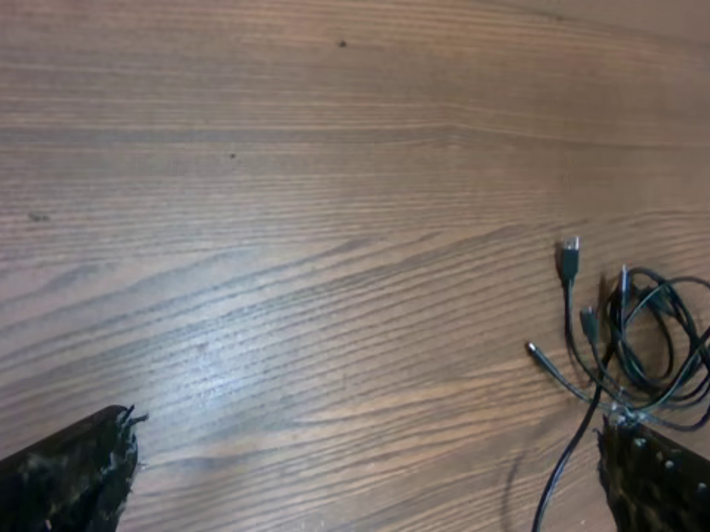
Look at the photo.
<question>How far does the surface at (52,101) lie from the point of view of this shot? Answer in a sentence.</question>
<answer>From the look of it, the surface at (52,101) is 31 centimeters from the camera.</answer>
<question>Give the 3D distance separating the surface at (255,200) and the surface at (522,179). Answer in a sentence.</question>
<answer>The distance separating the surface at (255,200) and the surface at (522,179) is roughly 27 centimeters.</answer>
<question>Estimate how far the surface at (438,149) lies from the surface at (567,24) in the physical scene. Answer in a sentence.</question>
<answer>A string stretched from the surface at (567,24) to the surface at (438,149) would measure 29 centimeters.</answer>
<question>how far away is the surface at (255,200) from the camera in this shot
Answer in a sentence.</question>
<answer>The surface at (255,200) has a depth from the camera of 35 centimeters.</answer>
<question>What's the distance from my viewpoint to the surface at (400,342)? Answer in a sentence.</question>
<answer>The camera is separated from the surface at (400,342) by 37 centimeters.</answer>
